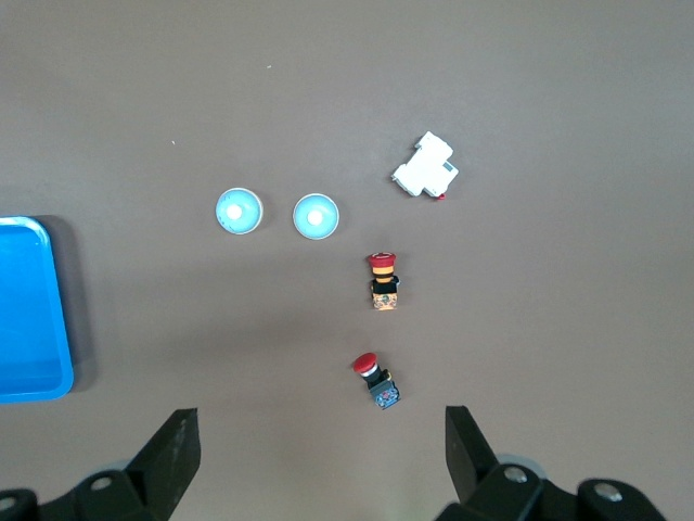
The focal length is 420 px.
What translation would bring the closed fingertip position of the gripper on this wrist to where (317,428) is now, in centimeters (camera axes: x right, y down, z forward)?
(-3.9, 19.5, 47.9)

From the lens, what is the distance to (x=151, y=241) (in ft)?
1.956

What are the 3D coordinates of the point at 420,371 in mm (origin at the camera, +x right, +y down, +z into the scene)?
(106, 165, 632)

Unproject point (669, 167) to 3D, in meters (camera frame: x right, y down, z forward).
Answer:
(0.455, -0.134, 0.591)

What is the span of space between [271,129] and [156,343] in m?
0.354

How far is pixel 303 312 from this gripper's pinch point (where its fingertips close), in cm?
45.6

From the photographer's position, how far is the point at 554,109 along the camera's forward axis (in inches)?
22.68

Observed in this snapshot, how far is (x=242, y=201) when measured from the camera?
554 mm

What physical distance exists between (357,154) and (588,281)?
15.19 inches

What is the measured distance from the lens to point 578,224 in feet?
1.972

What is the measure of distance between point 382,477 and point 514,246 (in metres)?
0.409

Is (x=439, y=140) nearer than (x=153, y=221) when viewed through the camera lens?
Yes

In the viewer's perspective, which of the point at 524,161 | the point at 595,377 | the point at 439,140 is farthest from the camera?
the point at 595,377

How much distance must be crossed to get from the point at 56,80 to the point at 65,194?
0.498 feet

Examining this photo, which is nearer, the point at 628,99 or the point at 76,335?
the point at 628,99

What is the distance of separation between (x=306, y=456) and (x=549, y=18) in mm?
718

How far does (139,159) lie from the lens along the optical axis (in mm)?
579

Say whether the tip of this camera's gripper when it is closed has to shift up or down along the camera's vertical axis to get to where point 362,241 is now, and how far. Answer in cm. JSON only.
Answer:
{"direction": "up", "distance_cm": 8.9}

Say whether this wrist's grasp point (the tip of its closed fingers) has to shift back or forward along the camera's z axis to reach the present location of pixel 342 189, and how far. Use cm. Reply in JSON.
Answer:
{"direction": "forward", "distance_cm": 42.6}

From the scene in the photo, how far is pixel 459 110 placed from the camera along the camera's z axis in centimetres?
57.5

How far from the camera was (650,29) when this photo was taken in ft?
1.841

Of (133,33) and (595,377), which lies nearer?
(133,33)

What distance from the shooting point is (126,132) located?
57.3cm

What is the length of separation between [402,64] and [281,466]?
618 mm

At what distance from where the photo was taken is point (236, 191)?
0.564 metres

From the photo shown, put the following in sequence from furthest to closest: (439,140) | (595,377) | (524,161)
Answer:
(595,377)
(524,161)
(439,140)

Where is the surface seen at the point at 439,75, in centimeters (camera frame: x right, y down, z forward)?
(12.2, -25.4, 56.8)
